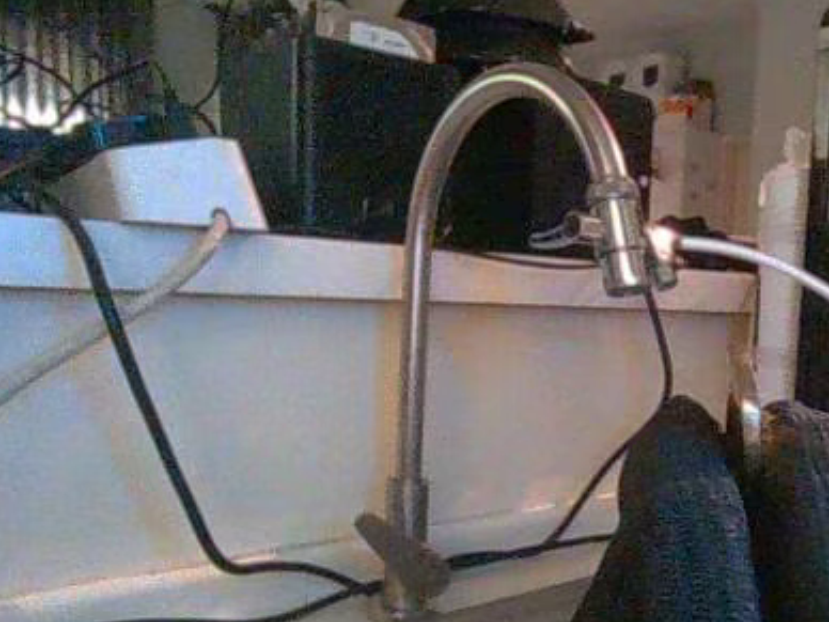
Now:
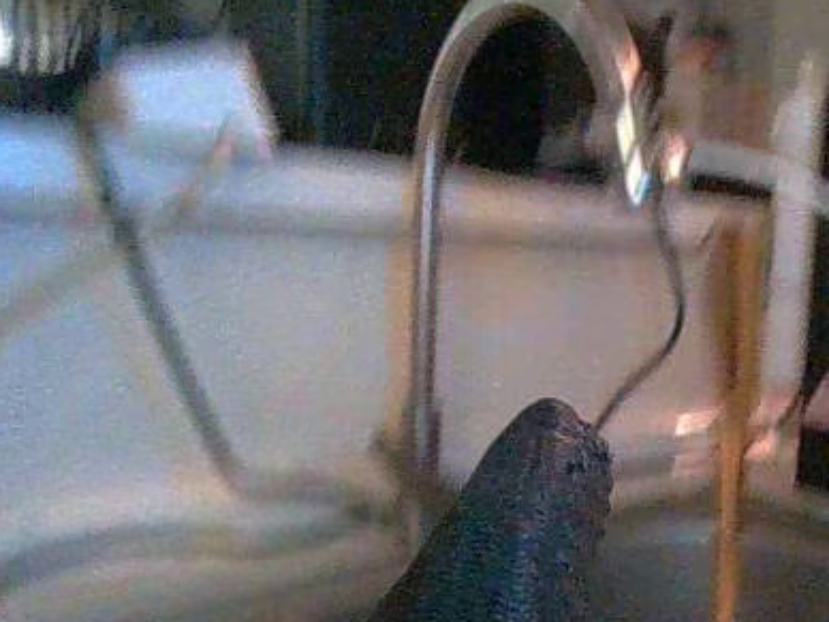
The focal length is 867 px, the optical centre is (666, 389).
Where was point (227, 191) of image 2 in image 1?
[215, 277]
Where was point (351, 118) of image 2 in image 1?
[340, 198]
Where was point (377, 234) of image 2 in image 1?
[365, 316]
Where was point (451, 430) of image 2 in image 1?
[439, 507]
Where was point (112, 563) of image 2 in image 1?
out of view
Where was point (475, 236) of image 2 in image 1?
[463, 316]
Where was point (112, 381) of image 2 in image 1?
[95, 467]
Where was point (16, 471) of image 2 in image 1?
out of view
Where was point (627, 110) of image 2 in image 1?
[613, 207]
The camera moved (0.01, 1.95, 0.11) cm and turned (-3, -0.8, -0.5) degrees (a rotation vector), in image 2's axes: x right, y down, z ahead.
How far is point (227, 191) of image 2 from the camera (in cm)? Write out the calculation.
Match in image 1: (215, 277)
Lens distortion: small
With the camera's turn undone = (215, 277) rotated by (3, 0.8, 0.5) degrees = (228, 228)
Shift in y = 228 - 191 = 37 px
Pixels from centre = 228 - 389 = -161 px
Depth = (focal length · move down - pixels from centre · move ahead) / shift = (867 · 1.95 - (-161) · 0.11) / 37 = (1690.65 - (-17.71)) / 37 = 1708.36 / 37 = 46.2 cm
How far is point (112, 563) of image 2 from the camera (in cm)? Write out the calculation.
Match in image 1: out of view, so can't triangulate
Estimated depth ≈ 46.4 cm
